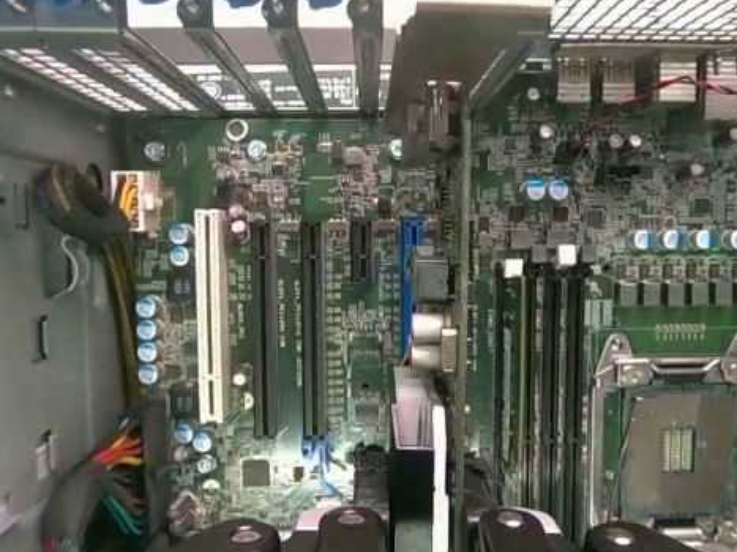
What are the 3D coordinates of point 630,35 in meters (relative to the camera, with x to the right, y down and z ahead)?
(0.092, -0.084, 0.214)

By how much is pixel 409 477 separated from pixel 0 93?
0.522 ft

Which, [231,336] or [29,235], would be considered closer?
[29,235]

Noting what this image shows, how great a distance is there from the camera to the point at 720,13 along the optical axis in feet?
0.626

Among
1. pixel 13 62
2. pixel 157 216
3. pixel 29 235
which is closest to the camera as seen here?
pixel 13 62

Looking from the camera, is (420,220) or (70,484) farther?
(420,220)

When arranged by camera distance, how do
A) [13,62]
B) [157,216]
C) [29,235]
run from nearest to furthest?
[13,62]
[29,235]
[157,216]

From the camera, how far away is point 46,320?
0.684ft

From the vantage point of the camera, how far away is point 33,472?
0.655 ft

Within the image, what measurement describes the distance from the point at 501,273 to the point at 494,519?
16.3 centimetres

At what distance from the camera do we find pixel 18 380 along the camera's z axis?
192mm

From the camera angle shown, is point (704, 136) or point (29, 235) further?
point (704, 136)

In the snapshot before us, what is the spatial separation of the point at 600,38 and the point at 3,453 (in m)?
0.236

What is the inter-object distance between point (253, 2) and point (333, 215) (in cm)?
12.2

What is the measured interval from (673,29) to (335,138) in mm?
131

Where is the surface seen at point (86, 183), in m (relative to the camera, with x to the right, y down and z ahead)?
(-0.097, -0.032, 0.216)

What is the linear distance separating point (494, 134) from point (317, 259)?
0.295 feet

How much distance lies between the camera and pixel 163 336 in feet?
0.857

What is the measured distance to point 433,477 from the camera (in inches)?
4.94

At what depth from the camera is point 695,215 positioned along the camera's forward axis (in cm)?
25.9

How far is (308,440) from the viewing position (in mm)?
263

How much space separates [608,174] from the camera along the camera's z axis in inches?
9.75

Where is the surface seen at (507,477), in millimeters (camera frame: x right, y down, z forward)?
(60, 86, 264)
